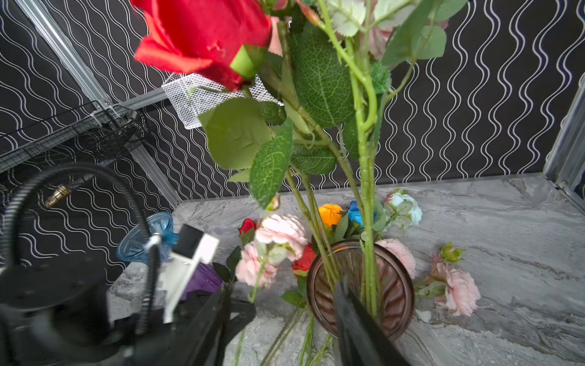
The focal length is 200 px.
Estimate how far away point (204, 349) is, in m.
0.065
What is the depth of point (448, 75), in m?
0.434
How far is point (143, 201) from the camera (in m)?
0.806
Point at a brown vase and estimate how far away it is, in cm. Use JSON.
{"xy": [397, 290], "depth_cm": 19.3}
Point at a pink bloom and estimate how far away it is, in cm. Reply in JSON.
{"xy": [460, 298], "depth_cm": 29.7}
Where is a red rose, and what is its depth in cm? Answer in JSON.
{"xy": [200, 31], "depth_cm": 7.9}
